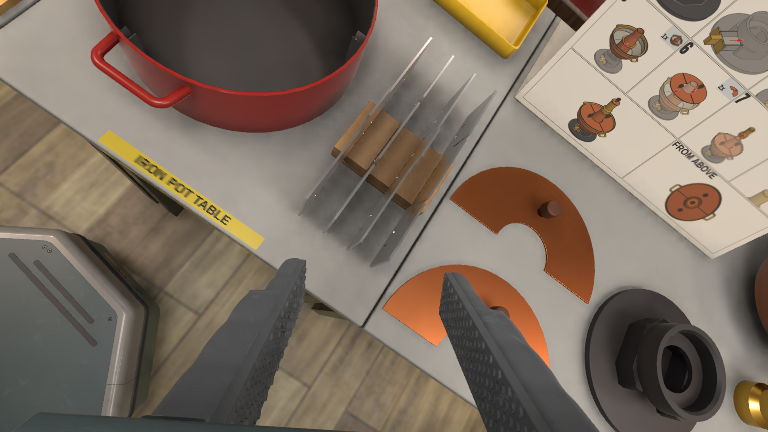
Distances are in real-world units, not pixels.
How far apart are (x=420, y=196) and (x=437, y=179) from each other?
35 millimetres

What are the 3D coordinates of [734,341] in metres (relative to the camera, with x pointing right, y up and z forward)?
(0.553, -0.198, 0.614)

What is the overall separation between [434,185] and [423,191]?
38 mm

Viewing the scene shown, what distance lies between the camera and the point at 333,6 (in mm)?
525

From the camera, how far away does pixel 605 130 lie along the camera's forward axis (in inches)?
22.40

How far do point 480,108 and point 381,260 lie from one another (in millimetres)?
234

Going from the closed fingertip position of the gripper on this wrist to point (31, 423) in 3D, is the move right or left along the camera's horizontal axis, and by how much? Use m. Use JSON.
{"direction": "left", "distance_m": 0.054}

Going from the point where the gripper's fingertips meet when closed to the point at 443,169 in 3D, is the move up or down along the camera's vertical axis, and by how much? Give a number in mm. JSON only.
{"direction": "up", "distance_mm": 90}

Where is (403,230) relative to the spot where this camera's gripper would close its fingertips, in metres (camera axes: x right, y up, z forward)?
(0.026, 0.022, 0.213)

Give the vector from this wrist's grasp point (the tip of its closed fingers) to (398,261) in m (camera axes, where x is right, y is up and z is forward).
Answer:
(0.023, -0.019, 0.276)

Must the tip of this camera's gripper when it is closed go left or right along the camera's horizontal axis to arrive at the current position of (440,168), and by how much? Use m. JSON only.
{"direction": "right", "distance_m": 0.073}

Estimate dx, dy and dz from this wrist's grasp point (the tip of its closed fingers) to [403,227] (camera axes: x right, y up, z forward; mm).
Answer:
(27, 25, 224)

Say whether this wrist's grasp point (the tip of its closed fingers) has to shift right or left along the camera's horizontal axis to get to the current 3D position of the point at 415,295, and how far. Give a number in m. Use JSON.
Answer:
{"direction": "right", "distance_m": 0.044}

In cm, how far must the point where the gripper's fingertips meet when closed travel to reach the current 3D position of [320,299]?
25.8

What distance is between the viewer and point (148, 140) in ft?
1.399

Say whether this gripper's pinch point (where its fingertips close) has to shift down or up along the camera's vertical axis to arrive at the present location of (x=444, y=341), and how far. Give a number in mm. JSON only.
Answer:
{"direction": "down", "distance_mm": 116}

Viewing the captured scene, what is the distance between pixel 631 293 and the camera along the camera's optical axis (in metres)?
0.560

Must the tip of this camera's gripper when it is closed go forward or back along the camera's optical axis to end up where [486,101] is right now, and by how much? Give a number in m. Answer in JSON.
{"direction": "forward", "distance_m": 0.282}

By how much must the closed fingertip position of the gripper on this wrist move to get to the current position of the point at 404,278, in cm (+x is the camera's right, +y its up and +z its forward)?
(3.0, -3.9, 27.3)

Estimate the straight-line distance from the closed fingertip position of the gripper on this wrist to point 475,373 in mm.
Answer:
77
